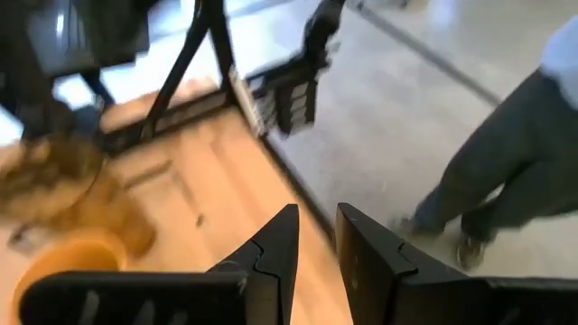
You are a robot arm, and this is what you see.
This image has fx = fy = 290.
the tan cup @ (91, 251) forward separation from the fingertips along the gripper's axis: 12.5 cm
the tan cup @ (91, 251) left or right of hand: Left
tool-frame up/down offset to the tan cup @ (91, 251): 10.9 cm down
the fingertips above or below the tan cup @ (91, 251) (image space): Above
